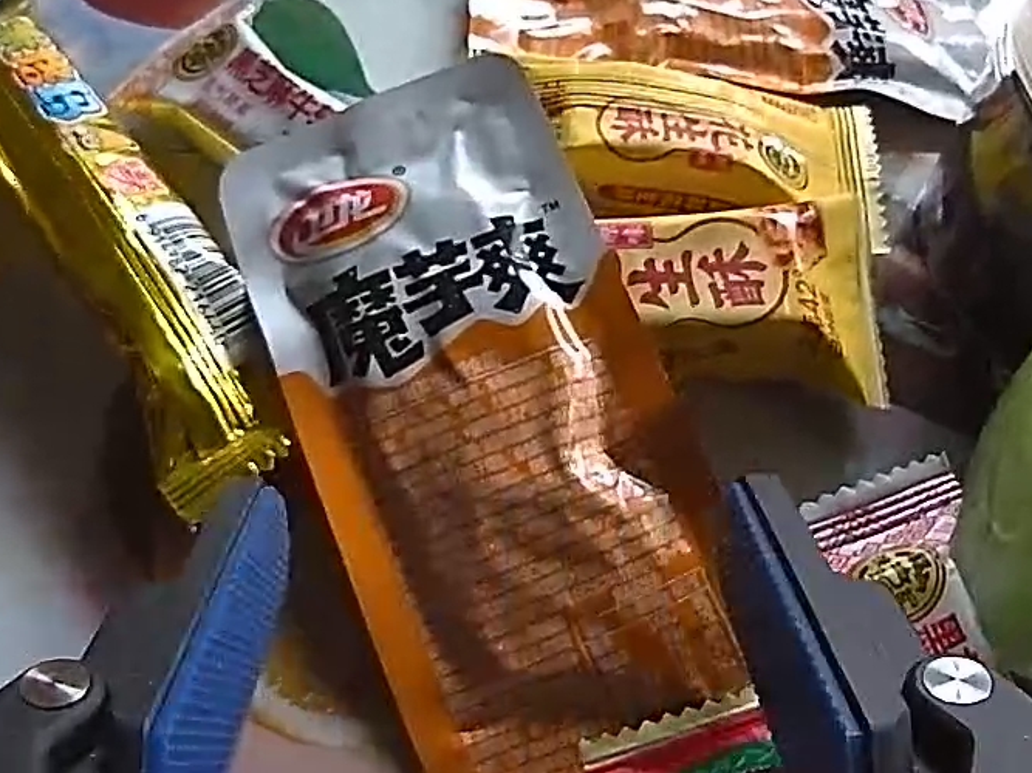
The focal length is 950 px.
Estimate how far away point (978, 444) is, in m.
0.139
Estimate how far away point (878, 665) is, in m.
0.075
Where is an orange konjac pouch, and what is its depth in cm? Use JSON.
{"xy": [502, 455], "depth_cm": 12.7}
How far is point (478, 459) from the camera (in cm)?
12.7
